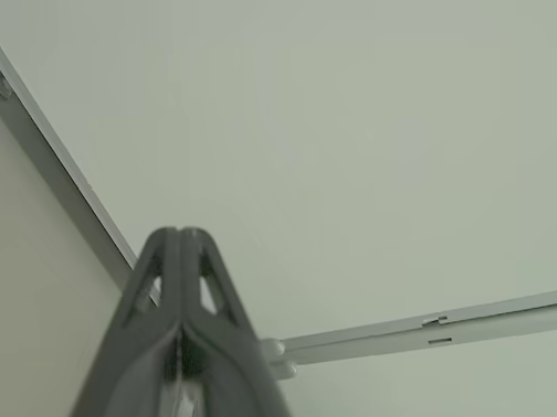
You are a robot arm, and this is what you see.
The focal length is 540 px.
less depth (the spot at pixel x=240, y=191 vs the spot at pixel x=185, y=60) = the spot at pixel x=185, y=60
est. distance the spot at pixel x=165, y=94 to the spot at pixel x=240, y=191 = 17.6 cm
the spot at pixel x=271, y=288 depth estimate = 87.9 cm
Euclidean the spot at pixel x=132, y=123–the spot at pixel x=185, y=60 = 11.7 cm
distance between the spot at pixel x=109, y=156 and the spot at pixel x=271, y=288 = 33.4 cm
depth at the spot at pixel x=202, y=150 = 73.0 cm
